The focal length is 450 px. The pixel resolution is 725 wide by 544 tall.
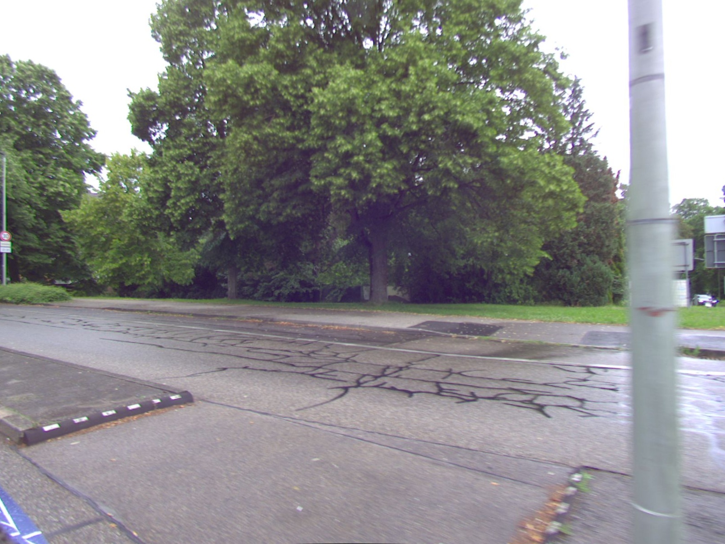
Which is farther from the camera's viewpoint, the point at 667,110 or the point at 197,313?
the point at 197,313

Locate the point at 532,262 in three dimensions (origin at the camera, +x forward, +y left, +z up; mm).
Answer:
(14935, -5573, 290)

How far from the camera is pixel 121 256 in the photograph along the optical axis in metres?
31.4

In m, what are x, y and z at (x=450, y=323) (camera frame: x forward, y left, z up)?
(13.91, -2.68, -1.52)

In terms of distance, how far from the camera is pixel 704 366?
25.6 feet

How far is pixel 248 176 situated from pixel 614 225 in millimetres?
19415

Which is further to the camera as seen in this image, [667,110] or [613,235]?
[613,235]

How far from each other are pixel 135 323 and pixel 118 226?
20.0 m

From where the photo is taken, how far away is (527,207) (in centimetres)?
1521

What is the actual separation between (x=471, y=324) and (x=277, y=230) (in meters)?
10.6

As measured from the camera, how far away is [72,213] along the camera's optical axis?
32.3 meters

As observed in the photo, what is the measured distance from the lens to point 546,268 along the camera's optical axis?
25299 mm

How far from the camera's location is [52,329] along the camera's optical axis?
504 inches

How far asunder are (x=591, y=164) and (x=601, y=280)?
6.37m

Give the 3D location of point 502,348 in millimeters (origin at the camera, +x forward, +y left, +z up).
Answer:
(9914, -3044, -1628)

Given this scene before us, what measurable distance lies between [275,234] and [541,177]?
405 inches

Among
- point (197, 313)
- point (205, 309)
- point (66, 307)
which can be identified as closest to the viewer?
point (197, 313)

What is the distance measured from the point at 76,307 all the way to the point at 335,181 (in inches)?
733

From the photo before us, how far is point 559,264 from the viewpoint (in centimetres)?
2433

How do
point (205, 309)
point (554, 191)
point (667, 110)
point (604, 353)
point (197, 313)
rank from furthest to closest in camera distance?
point (205, 309)
point (197, 313)
point (554, 191)
point (604, 353)
point (667, 110)

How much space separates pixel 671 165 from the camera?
5.83 ft

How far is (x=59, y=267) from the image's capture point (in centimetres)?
3717

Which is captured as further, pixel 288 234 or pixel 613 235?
pixel 613 235
